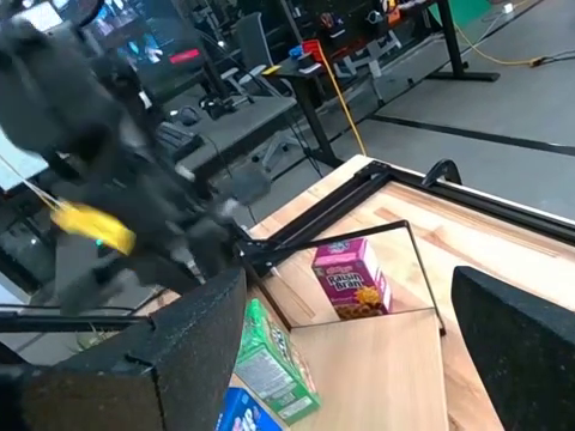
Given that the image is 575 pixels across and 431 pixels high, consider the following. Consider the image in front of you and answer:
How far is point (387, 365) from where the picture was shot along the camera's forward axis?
0.430 metres

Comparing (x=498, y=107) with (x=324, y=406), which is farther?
(x=498, y=107)

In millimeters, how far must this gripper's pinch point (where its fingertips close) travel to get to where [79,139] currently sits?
225

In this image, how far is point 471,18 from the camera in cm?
447.9

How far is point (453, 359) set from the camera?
44.7 centimetres

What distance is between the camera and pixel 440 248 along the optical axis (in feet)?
1.967

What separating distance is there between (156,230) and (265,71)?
3.194 m

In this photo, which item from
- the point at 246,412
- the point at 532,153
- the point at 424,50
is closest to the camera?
the point at 246,412

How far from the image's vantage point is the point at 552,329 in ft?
0.210

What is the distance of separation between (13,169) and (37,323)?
340.2cm

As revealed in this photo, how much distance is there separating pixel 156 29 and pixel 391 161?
217.0 centimetres

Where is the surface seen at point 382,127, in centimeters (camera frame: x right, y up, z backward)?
(86.5, 79.6, -345.6)

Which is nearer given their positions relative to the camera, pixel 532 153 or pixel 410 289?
pixel 410 289

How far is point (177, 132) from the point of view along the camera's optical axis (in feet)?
4.405

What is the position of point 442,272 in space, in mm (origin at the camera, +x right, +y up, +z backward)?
(230, -84, -560)

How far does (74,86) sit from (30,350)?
58.6 centimetres

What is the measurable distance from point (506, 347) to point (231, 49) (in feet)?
12.813

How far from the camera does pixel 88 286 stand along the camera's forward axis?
0.296 meters

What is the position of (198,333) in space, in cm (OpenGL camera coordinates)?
(-1.7, -2.2, -7.5)

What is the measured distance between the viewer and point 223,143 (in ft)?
3.724

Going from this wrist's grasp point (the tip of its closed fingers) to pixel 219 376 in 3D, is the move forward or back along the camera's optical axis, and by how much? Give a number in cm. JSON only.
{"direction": "back", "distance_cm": 2.2}

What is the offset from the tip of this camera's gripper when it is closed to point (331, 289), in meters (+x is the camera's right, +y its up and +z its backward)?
(0.041, -0.080, -0.413)

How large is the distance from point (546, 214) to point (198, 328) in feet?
1.987

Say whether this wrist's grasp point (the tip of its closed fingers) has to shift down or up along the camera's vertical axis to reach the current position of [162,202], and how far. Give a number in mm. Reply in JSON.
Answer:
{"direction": "up", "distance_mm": 28}

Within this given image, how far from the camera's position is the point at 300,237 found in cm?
79.6

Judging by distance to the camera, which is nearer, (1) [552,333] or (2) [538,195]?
(1) [552,333]

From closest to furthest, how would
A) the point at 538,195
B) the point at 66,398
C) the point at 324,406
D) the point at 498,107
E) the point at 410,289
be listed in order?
1. the point at 66,398
2. the point at 324,406
3. the point at 410,289
4. the point at 538,195
5. the point at 498,107
